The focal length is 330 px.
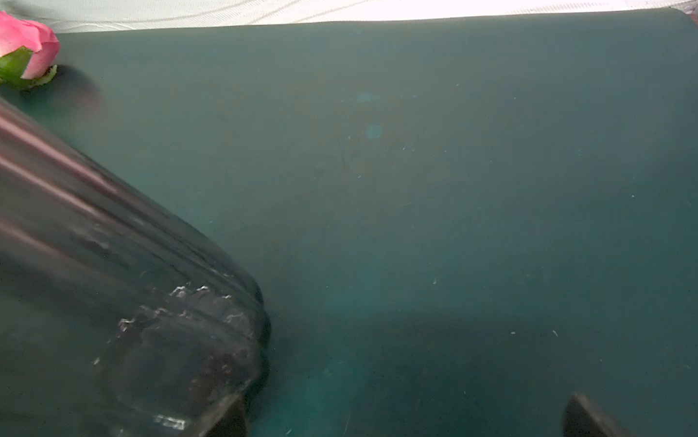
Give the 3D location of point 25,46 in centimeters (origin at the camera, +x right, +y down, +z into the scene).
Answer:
(-29.3, -14.6, 35.6)

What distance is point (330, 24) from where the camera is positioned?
0.400 m

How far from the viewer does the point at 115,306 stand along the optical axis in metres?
0.097

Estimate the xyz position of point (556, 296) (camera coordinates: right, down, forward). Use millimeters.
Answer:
(114, 40, 163)

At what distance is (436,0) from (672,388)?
38.2 centimetres

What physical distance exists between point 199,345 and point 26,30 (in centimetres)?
39.7

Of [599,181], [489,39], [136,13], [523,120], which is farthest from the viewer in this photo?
[136,13]

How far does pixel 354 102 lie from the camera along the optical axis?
29.9 centimetres

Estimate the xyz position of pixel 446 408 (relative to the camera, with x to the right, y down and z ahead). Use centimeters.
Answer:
(4.6, 8.2, 14.4)

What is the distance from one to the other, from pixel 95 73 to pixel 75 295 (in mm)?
399

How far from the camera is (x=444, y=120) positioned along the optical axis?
0.265 m

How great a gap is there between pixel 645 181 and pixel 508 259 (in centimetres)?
11.6

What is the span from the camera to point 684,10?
300 millimetres

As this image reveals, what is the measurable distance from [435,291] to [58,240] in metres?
0.152

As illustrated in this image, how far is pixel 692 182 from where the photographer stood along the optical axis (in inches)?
7.36

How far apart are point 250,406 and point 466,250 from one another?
0.138 m

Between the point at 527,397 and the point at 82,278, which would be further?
the point at 527,397

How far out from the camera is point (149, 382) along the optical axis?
0.110 meters

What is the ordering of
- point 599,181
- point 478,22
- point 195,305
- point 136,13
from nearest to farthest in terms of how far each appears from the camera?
point 195,305
point 599,181
point 478,22
point 136,13

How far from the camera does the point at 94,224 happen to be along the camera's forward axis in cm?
9.0

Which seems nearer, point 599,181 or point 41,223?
point 41,223

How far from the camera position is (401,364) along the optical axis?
15.9 cm

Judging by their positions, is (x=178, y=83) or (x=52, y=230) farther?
(x=178, y=83)
